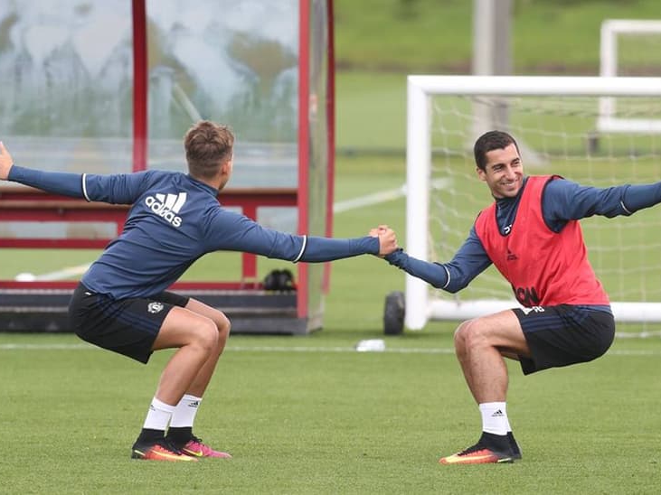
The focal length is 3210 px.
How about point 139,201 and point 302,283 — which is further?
point 302,283

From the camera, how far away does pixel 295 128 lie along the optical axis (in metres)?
25.7

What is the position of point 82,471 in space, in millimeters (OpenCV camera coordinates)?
(-1043, 942, 13527)

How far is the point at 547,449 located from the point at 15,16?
39.4 feet

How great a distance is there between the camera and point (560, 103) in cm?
3234

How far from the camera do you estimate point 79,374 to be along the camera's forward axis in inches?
781

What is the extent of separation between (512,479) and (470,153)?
3861cm

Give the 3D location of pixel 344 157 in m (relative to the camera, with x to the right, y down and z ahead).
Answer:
(0.33, -2.08, 74.12)

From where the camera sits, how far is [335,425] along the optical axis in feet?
53.4

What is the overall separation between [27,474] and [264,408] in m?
4.13

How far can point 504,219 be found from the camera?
14528 mm

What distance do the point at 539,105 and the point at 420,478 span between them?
17.7m

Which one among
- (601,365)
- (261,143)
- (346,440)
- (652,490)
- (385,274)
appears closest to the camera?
(652,490)

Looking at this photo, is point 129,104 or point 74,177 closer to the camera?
point 74,177

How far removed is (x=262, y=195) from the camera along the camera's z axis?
82.1 feet

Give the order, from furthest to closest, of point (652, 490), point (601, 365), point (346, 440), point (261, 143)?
point (261, 143) > point (601, 365) > point (346, 440) > point (652, 490)

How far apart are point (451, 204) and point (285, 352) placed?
17192mm

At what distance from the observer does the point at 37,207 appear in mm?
24993

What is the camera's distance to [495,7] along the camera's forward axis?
223ft

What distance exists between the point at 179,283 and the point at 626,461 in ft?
37.9

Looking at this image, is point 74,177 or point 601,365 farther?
point 601,365

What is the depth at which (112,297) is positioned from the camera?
1424 centimetres

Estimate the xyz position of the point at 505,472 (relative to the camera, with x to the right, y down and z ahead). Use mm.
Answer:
(734, 949, 13521)
